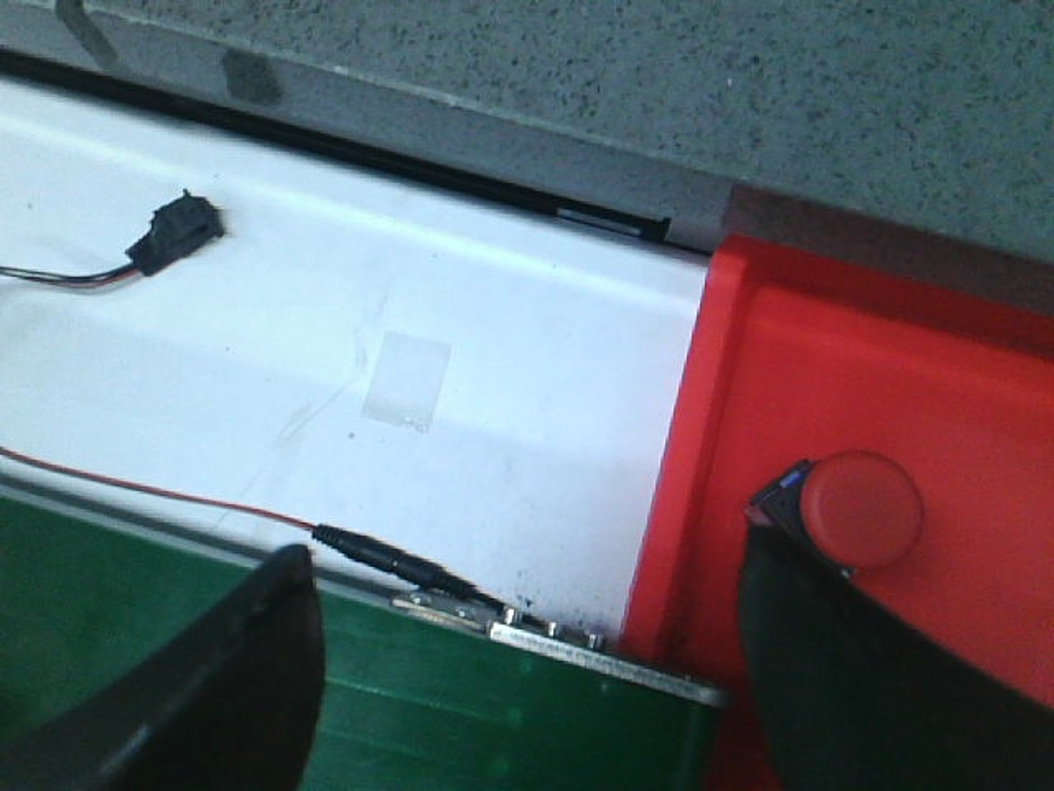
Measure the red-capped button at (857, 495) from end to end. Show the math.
Real span ≈ 3.7 cm
Edges: (843, 452), (881, 566)
Span in pixels = √((881 - 843)² + (566 - 452)²) = 120 px
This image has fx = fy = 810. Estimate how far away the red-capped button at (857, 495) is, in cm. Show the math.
Distance = focal length × real span / span in pixels = 810 × 3.7 / 120 = 25.0 cm
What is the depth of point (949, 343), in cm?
34.6
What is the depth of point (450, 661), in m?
0.257
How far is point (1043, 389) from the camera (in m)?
0.342
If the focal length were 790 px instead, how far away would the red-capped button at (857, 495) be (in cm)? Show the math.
Distance = focal length × real span / span in pixels = 790 × 3.7 / 120 = 24.4 cm
